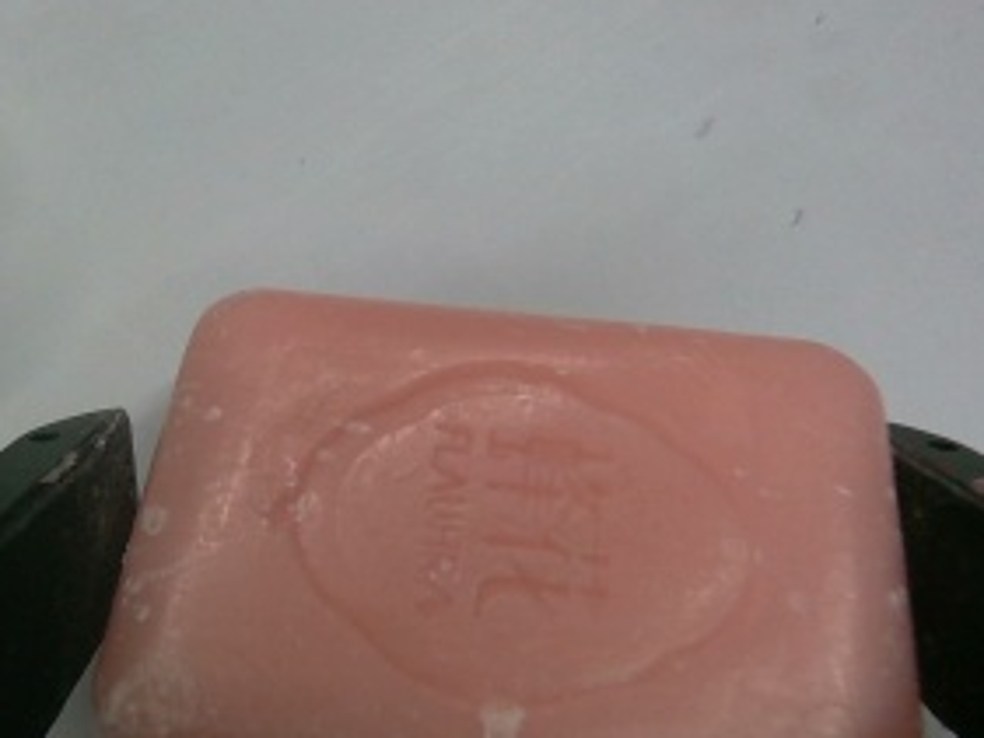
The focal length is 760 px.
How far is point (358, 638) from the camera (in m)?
0.067
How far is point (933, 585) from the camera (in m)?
0.073
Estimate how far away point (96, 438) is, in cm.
8.1
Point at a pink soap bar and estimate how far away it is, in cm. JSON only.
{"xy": [509, 596], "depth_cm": 6.7}
